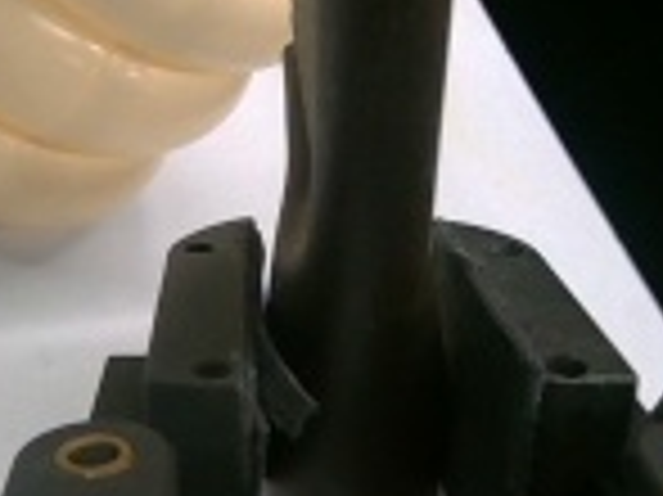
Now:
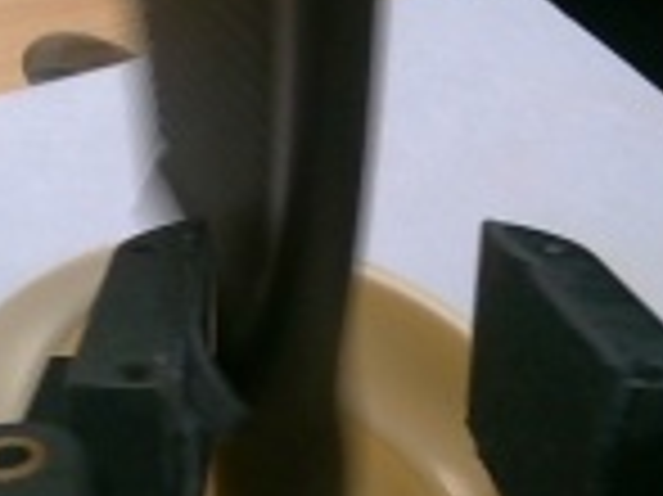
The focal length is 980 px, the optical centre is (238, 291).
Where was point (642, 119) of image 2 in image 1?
[469, 21]
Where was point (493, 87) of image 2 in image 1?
out of view
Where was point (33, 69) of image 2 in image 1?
out of view
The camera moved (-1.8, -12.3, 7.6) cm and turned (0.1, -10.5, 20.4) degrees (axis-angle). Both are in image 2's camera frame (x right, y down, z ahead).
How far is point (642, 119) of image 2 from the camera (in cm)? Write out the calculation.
In image 1: (469, 21)
Lens distortion: small
Corrected for the turn = (469, 21) rotated by (-0.1, 10.5, -20.4) degrees = (548, -91)
Shift in y = -91 - 119 = -210 px
Pixels from centre = -91 - 291 = -382 px
Depth = (focal length · move down - pixels from centre · move ahead) / shift = (980 · (-12.3) - (-382) · 7.6) / (-210) = (-12054 - (-2903.2)) / (-210) = -9150.8 / (-210) = 43.6 cm
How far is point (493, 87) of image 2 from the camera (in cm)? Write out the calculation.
In image 1: out of view, so can't triangulate
Depth ≈ 40.7 cm
